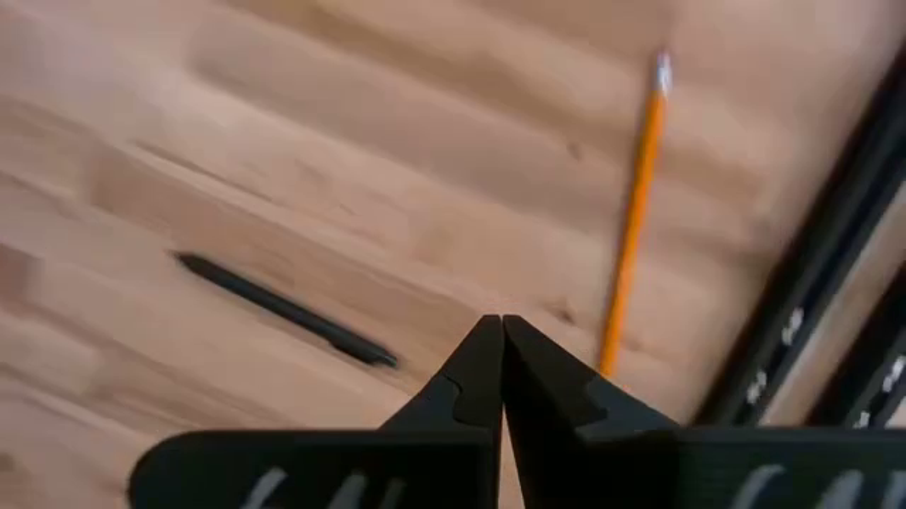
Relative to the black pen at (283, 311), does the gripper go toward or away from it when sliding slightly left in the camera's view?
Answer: Toward.
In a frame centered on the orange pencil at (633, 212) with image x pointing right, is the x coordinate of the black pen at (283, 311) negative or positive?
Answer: Negative.
